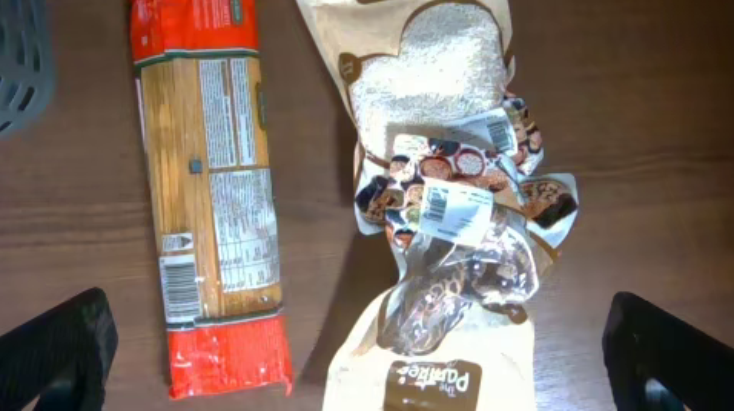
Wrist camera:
**Check the distance from my fingertips to the barcode label at (178, 272). Give it in centimeters. Answer in JSON.**
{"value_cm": 27.1}

**Along the approach direction, how far is the orange-topped packet at (192, 19) past the fingertips (centimeters)? Answer in JSON.**
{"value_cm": 26.9}

**How much left-right adjustment before the fingers are lined up with the orange-topped packet at (192, 19) (centimeters)? Answer in JSON. Use signs: + is right.**
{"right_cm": -11.7}

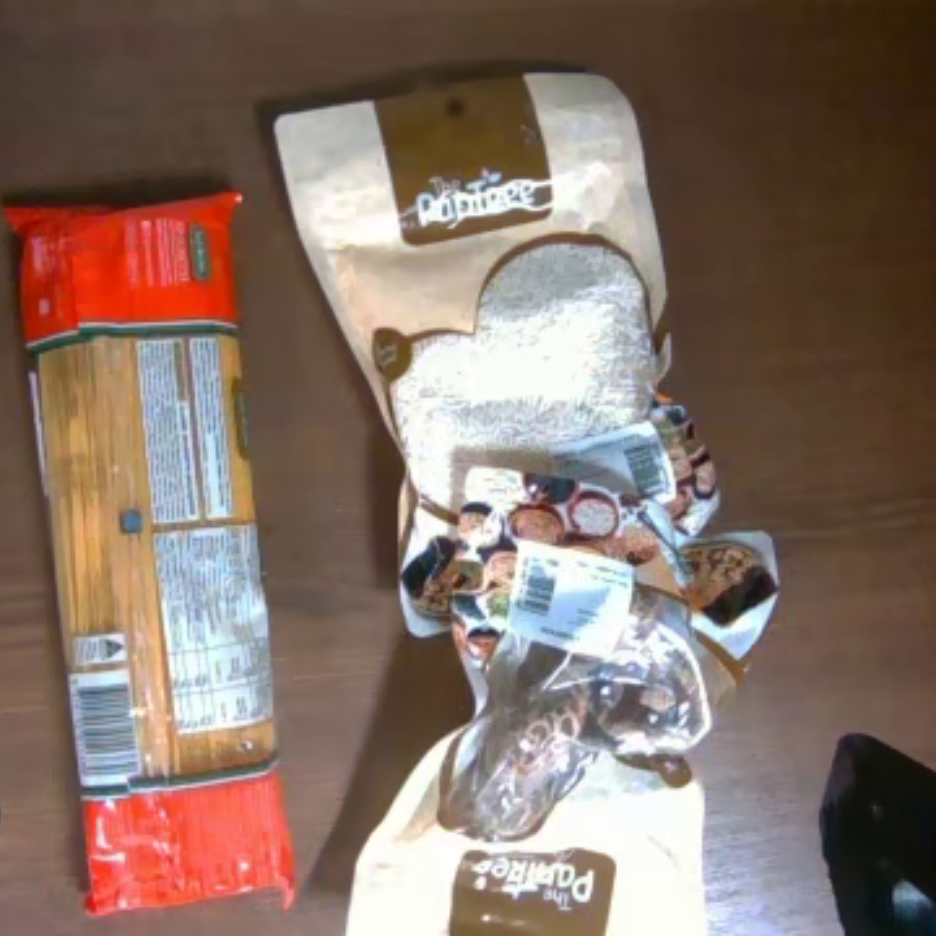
**Check the distance from my fingertips to the barcode label at (102, 724). Give it in centimeters. Answer in JSON.**
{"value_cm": 27.3}

**Along the approach direction, how far is the orange-topped packet at (126, 271) past the fingertips (centimeters)? Answer in JSON.**
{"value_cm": 26.9}

**How much left-right adjustment before the fingers are lined up with the orange-topped packet at (126, 271) (centimeters)? Answer in JSON. Use signs: + is right.**
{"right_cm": -11.7}

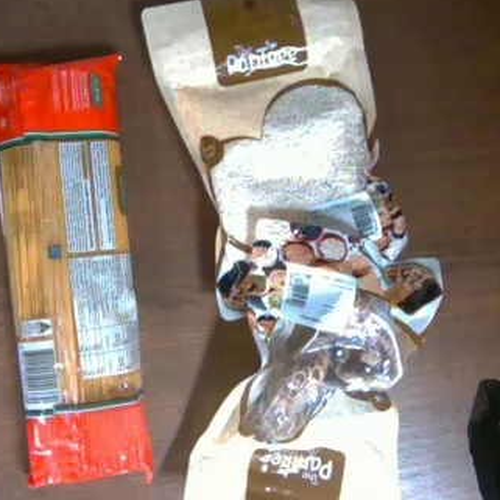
**Check the distance from my fingertips to the barcode label at (38, 373). Give it in centimeters. Answer in JSON.**
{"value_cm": 27.3}

**Along the approach direction, how far is the orange-topped packet at (52, 102) past the fingertips (centimeters)? Answer in JSON.**
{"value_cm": 26.9}

**How much left-right adjustment before the fingers are lined up with the orange-topped packet at (52, 102) (centimeters)? Answer in JSON. Count right as positive.**
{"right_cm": -11.7}

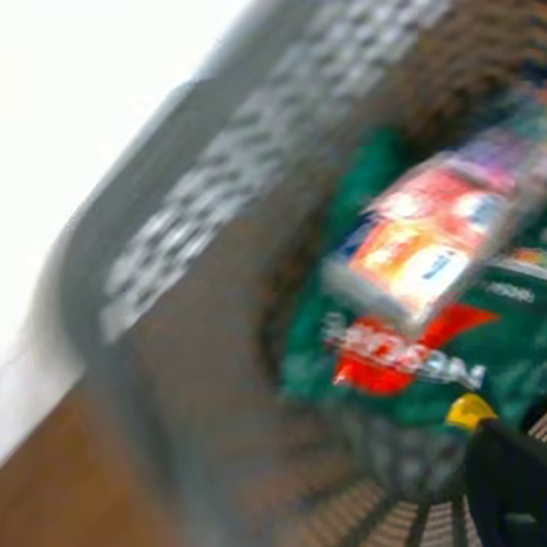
**Check the distance from my fingertips to the green packet at (485, 350). Give it in centimeters. Answer in JSON.**
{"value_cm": 34.1}

